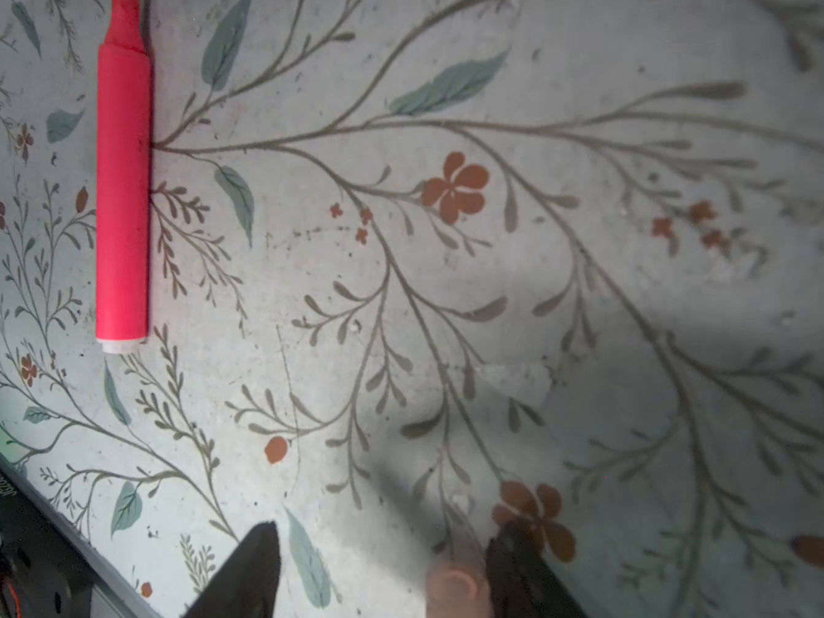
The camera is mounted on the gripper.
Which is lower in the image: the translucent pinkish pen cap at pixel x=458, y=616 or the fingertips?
the translucent pinkish pen cap at pixel x=458, y=616
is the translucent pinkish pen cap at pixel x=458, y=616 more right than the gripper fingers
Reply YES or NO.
YES
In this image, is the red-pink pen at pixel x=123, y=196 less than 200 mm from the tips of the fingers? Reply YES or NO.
YES
